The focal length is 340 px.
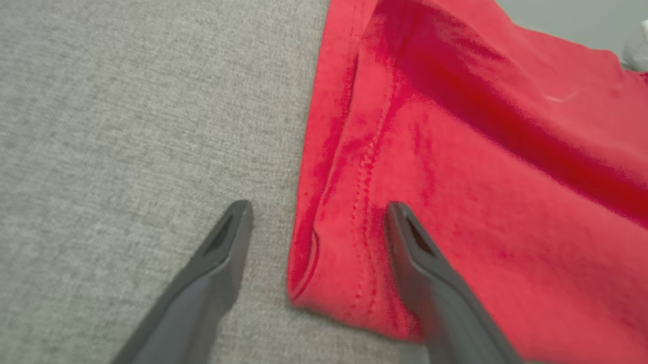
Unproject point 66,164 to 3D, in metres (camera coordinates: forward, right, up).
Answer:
(0.085, -0.068, 0.005)

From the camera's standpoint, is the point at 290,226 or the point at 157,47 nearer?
the point at 290,226

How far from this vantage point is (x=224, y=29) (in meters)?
0.137

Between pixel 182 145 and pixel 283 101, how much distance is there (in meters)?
0.040

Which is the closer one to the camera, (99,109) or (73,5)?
(99,109)

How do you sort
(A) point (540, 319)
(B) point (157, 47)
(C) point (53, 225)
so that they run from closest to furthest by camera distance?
1. (C) point (53, 225)
2. (A) point (540, 319)
3. (B) point (157, 47)

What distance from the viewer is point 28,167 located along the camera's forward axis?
0.082 metres

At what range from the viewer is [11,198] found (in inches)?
3.00

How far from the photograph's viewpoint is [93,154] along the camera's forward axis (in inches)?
3.50

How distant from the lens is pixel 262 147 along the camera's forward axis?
107 mm

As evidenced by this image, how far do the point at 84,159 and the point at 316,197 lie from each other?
2.55 inches

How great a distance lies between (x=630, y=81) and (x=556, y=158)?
5.44 inches

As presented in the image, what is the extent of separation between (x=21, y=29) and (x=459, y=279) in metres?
0.156

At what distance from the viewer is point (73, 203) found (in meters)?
0.080

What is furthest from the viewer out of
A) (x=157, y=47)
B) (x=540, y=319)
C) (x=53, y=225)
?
(x=157, y=47)

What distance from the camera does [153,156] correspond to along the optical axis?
0.308 ft

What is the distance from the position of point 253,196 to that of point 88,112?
0.182 ft

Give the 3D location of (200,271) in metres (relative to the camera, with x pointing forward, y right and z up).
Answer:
(0.073, -0.027, -0.020)

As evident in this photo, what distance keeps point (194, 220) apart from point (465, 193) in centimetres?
8.5

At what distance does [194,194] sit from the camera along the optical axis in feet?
0.298

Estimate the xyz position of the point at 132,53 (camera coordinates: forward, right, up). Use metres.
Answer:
(0.114, -0.066, 0.045)

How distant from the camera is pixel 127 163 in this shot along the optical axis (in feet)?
0.296
